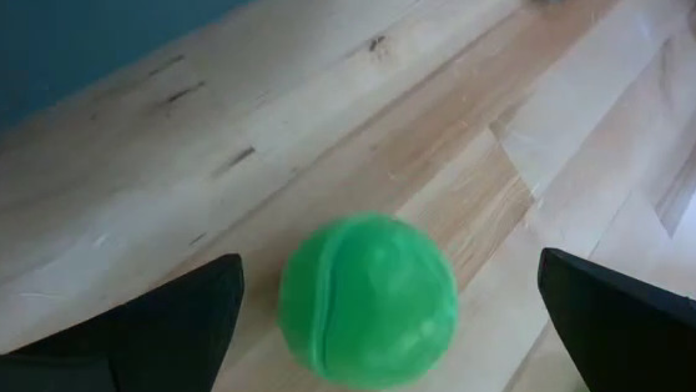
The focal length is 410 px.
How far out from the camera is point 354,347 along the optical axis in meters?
0.10

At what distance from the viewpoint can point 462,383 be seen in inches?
6.27

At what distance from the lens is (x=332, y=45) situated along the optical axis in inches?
6.24

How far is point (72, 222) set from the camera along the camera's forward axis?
111 mm

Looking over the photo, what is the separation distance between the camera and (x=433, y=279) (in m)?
0.12

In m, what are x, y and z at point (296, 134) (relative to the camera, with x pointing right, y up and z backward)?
(-0.019, 0.022, -0.145)

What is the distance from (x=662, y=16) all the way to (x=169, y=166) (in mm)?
349

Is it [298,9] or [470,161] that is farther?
[470,161]

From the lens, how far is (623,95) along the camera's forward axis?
0.809ft

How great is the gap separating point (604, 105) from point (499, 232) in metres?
0.12

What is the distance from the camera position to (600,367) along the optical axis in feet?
0.27

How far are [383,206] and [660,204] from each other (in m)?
0.20

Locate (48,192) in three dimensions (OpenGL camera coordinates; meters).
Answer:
(-0.082, 0.001, -0.110)

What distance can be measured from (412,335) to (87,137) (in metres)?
0.11

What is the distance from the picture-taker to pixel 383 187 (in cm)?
15.8

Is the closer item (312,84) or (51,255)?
(51,255)

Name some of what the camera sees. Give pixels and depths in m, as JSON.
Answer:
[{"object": "green ball", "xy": [368, 297], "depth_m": 0.108}]

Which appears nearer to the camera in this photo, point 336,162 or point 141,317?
point 141,317
